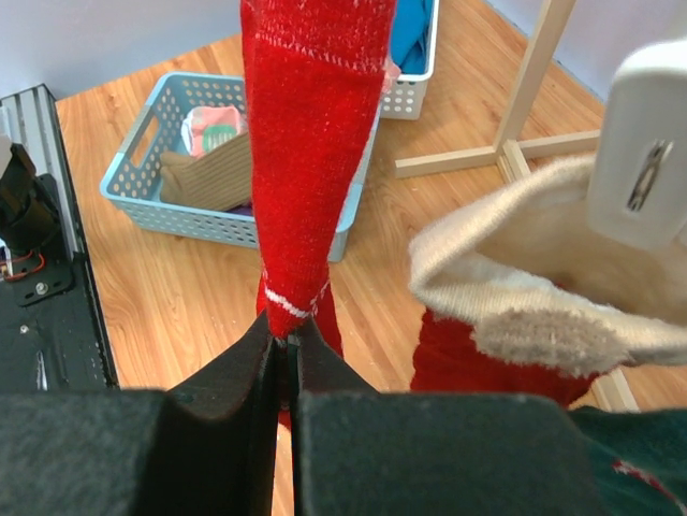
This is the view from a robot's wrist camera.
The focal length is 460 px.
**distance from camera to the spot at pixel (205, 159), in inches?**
21 in.

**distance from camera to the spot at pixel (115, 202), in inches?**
20 in.

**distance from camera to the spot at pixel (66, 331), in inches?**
20 in.

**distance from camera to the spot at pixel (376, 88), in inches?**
3 in.

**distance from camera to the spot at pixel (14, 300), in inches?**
21 in.

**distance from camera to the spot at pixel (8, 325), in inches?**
20 in.

